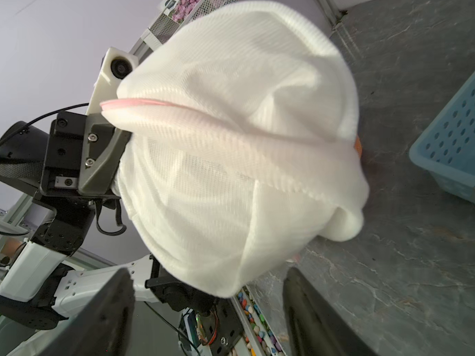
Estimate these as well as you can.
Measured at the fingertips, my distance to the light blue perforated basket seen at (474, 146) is 39.1cm.
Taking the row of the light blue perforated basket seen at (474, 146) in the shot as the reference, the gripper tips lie below it.
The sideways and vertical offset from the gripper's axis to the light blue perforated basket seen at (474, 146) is 33.4cm right and 3.6cm down.
